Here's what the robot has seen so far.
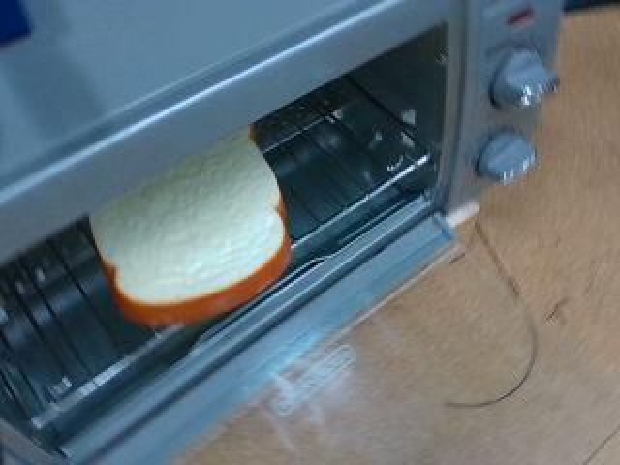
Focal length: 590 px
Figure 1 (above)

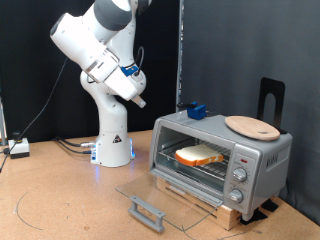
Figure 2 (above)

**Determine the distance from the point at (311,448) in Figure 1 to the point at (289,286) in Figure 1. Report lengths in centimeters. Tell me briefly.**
Looks like 11.7 cm.

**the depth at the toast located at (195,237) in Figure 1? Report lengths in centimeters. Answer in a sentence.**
I'd say 30.9 cm.

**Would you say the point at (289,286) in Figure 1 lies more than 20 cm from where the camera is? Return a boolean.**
True

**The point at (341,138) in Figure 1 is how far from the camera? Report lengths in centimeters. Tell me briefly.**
43.9 cm or so.

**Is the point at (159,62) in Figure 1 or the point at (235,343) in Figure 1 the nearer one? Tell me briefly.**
Looks like the point at (159,62) in Figure 1.

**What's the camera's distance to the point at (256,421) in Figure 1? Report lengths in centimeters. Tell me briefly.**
Maybe 41.2 cm.

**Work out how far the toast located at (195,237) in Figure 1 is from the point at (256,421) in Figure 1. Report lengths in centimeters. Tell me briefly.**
Estimated: 16.6 cm.

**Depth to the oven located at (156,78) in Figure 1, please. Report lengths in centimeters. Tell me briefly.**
24.4 cm from the camera.

